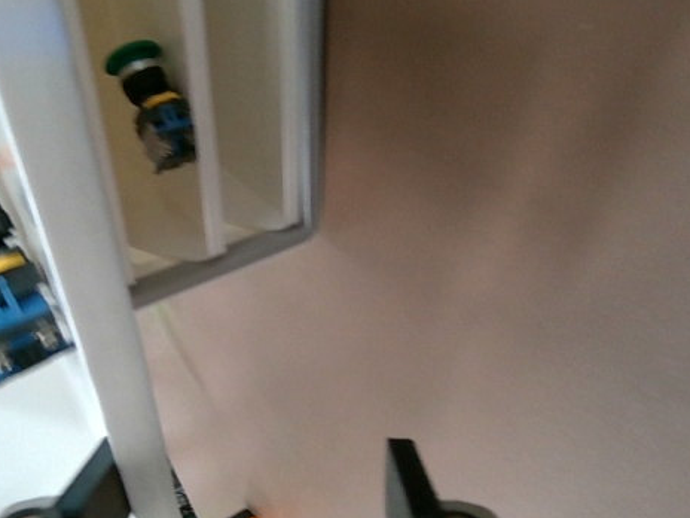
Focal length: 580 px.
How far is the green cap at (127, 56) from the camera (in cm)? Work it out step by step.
Real size ≈ 3.6 cm
Edges: (104, 66), (156, 44)
Size in the image = √((156 - 104)² + (66 - 44)²) = 56 px
Distance from the camera = focal length · real size / size in the image = 580 · 3.6 / 56 = 37.3 cm
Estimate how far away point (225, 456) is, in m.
0.94
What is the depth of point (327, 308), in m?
0.48
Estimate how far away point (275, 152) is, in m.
0.42
